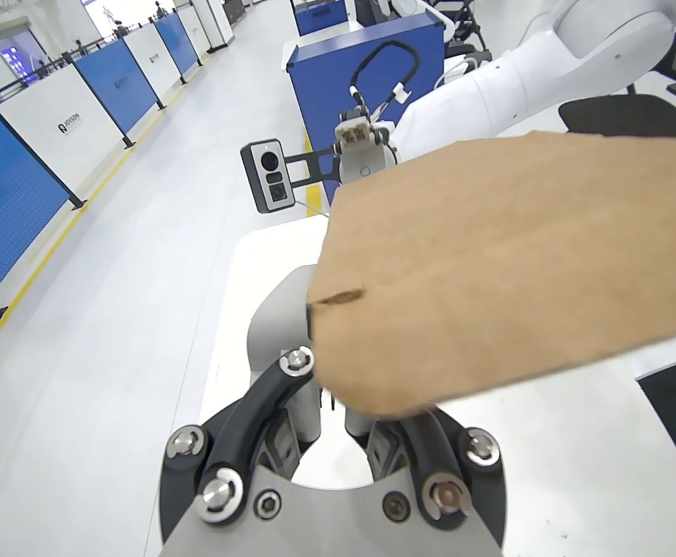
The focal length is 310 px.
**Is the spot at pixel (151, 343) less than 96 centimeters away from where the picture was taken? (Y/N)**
N

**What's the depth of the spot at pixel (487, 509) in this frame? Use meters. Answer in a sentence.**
In camera coordinates, the spot at pixel (487, 509) has a depth of 0.060 meters.

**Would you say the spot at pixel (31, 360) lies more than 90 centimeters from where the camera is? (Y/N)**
Y

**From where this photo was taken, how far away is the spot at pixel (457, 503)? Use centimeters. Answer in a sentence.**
From the viewpoint of this photo, the spot at pixel (457, 503) is 5.6 centimeters away.

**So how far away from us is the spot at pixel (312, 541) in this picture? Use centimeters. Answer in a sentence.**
The camera sees the spot at pixel (312, 541) at a depth of 5.1 centimeters.

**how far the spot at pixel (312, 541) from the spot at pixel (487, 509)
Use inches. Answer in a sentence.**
The direct distance between the spot at pixel (312, 541) and the spot at pixel (487, 509) works out to 1.5 inches.

